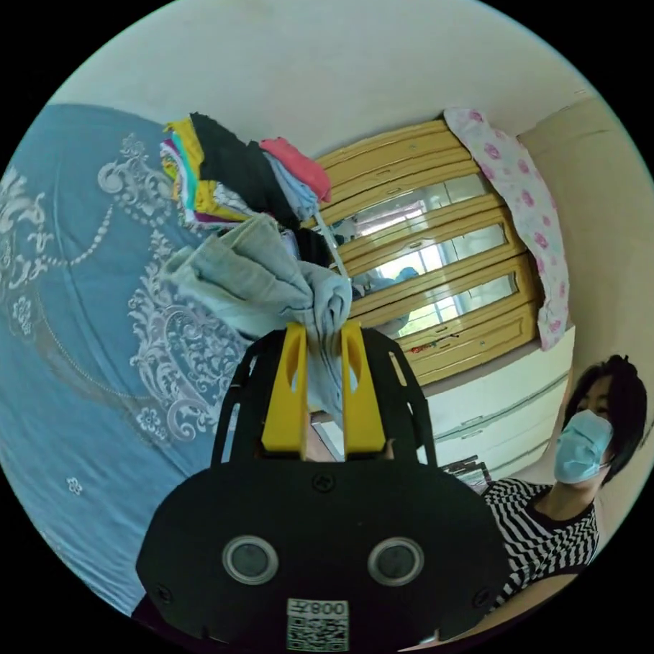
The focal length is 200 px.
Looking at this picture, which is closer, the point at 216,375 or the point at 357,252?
the point at 216,375

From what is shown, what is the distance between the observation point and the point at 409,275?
1423 millimetres

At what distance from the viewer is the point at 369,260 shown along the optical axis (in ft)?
4.600

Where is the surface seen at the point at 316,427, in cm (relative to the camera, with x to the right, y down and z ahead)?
(-10.3, 104.5, 194.5)

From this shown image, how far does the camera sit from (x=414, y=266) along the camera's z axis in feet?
4.548

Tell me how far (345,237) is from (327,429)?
5.882ft

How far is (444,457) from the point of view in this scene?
1891mm

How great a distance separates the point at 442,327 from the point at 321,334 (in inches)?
65.01

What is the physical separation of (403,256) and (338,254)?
1.567ft

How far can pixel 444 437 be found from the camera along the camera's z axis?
1.779m

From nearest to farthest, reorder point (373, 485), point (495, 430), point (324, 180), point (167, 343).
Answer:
point (373, 485)
point (167, 343)
point (324, 180)
point (495, 430)

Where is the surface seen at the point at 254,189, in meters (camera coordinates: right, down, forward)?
(-0.251, -0.477, 0.579)

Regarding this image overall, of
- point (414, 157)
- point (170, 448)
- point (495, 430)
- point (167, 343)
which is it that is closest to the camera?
point (170, 448)

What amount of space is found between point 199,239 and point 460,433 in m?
2.637

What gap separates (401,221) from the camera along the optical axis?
4.167 ft

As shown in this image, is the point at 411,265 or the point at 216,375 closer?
the point at 216,375

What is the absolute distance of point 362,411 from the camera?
7.2 centimetres

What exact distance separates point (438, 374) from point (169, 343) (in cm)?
189.3

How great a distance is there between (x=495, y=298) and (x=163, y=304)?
6.636 feet

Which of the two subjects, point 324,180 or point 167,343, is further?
point 324,180

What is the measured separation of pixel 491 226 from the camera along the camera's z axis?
1138 millimetres

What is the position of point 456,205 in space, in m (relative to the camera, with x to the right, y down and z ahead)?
(0.947, -0.889, 1.140)

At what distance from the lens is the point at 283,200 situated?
0.789 metres
